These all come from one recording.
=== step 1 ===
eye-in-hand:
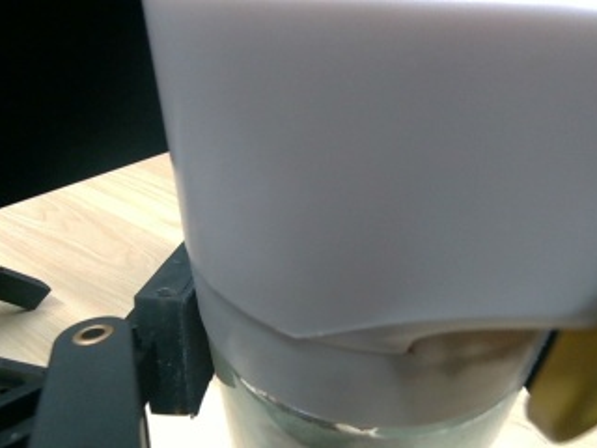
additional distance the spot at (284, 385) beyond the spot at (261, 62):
2.6cm.
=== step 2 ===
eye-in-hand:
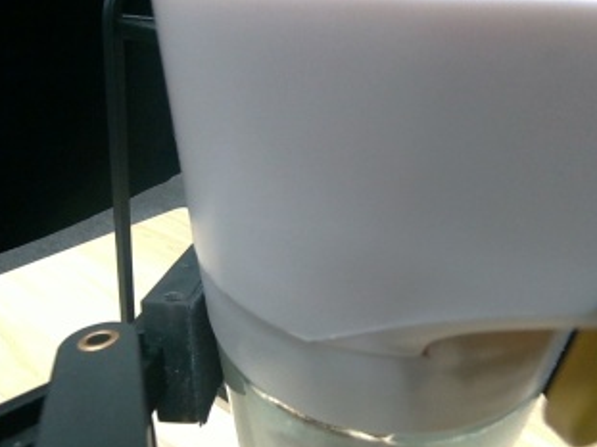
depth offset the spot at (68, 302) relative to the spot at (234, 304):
37.1cm.
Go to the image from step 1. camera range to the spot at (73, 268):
35.3cm.
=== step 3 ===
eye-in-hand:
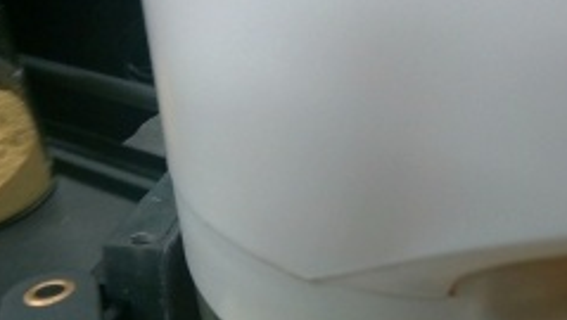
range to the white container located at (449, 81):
4.3cm.
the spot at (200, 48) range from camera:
5.2cm.
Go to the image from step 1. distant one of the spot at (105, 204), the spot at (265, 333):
The spot at (105, 204).
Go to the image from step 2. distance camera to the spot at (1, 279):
45.5cm.
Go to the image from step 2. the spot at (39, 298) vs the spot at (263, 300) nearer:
The spot at (263, 300).
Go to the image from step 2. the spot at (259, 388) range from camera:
7.2cm.
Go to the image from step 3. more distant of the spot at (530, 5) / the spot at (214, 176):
The spot at (214, 176).
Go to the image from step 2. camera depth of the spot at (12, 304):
42.4cm.
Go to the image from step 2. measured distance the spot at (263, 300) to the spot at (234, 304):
0.7cm.
